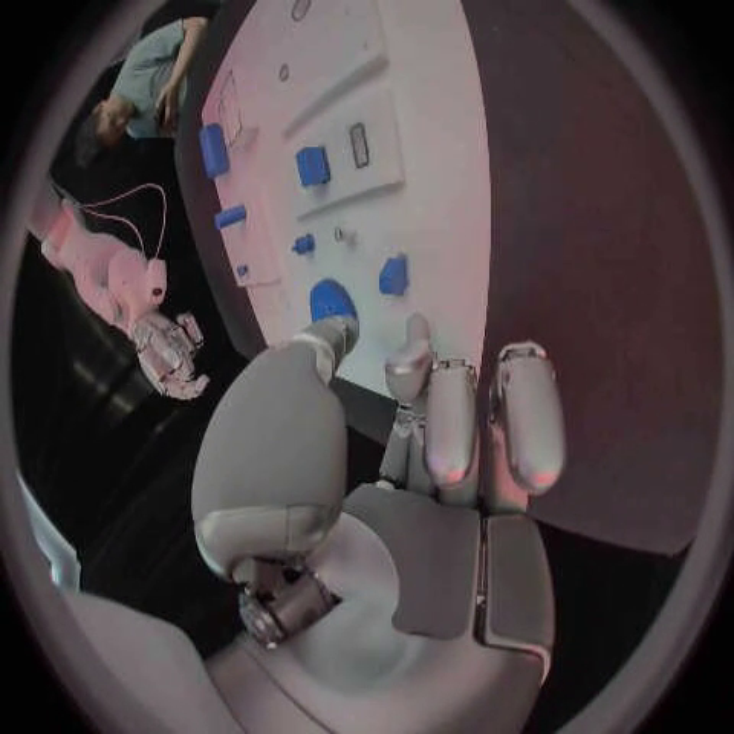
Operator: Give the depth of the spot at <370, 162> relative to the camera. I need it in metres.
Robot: 0.11 meters.
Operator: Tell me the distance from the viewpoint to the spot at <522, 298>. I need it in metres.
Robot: 0.11 meters.
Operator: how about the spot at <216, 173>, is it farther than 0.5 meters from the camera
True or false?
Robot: False.
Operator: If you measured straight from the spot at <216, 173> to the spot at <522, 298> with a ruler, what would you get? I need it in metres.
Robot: 0.36 meters.
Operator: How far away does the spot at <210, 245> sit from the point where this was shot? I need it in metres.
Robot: 0.38 meters.
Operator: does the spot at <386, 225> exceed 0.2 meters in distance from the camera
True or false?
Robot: False.
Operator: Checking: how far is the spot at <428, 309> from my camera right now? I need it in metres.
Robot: 0.15 meters.
